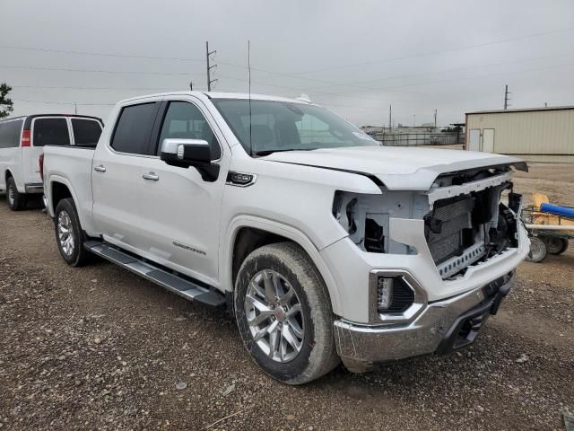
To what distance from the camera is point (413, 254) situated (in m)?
2.45

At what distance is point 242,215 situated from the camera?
9.95ft

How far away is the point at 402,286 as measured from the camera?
7.95 feet

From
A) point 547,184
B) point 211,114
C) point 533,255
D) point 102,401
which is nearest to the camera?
point 102,401

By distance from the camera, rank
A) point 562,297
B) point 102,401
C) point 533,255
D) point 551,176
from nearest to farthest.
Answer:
point 102,401 < point 562,297 < point 533,255 < point 551,176

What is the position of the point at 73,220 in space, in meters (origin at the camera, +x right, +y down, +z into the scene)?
(-2.48, 0.06, 5.38)

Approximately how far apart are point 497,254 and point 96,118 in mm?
9877

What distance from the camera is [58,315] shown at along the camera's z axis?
4.23 m

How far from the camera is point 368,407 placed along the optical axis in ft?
9.20

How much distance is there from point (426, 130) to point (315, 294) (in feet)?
205

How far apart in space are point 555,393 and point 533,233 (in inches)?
125

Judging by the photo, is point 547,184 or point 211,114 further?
point 547,184

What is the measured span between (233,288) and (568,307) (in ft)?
10.6

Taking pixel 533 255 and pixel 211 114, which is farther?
pixel 533 255

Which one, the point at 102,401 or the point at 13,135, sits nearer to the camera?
the point at 102,401

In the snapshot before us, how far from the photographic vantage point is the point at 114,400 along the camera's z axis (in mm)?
2873

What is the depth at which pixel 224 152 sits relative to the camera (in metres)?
3.28

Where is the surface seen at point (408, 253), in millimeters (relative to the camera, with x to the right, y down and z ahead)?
(651, 204, 2475)

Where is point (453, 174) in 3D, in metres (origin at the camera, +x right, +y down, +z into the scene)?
(0.98, -0.24, 2.71)

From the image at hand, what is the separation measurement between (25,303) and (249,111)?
2.99 metres

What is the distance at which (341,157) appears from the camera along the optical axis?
2.85m

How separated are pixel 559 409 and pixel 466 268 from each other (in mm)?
1004

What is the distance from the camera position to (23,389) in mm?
2992
